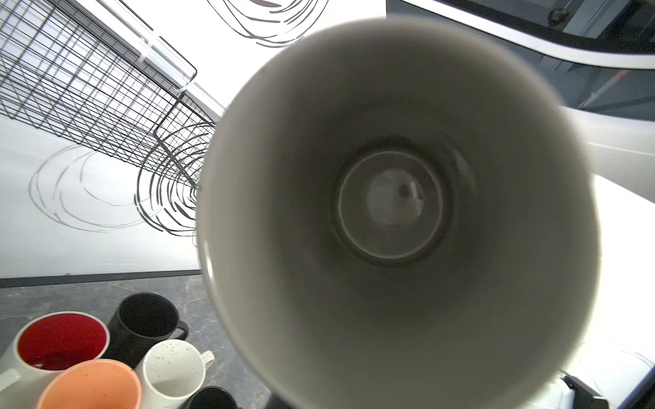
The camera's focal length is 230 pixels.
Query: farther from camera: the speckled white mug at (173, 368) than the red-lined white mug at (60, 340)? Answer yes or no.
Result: yes
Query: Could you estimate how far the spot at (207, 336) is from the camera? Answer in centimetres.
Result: 53.6 cm
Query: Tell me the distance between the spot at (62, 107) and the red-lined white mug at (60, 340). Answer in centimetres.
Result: 30.2 cm
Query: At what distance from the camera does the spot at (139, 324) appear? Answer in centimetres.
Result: 38.7 cm
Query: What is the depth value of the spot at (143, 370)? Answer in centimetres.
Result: 30.1 cm
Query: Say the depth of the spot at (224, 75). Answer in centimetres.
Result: 45.3 cm
